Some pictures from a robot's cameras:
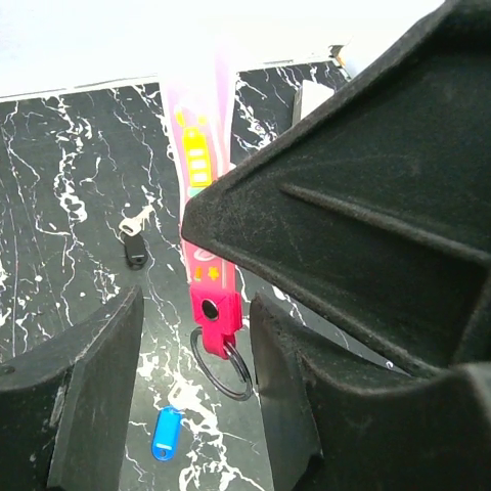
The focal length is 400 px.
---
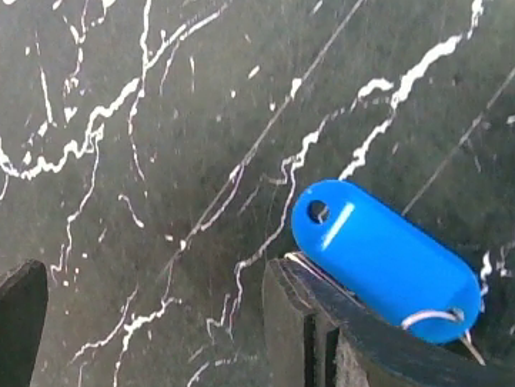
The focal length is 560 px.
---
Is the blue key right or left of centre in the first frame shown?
left
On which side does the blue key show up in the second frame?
right
